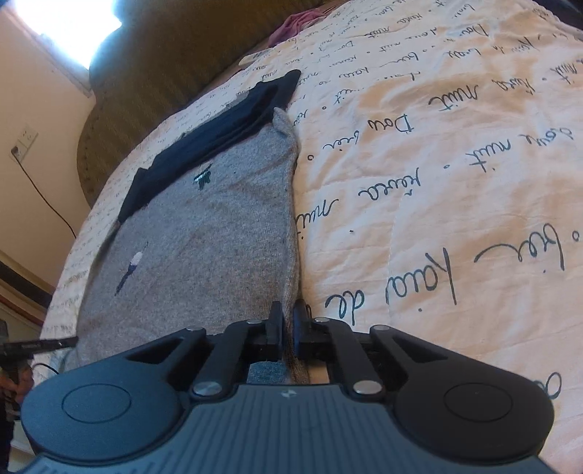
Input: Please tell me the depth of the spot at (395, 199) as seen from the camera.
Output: 14.6cm
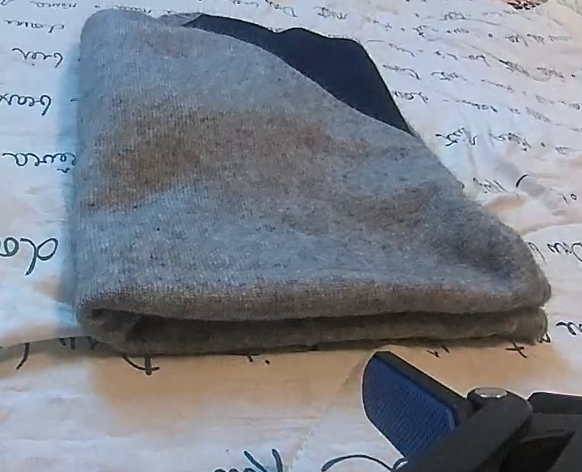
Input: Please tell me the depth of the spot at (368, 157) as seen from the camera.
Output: 29.3cm
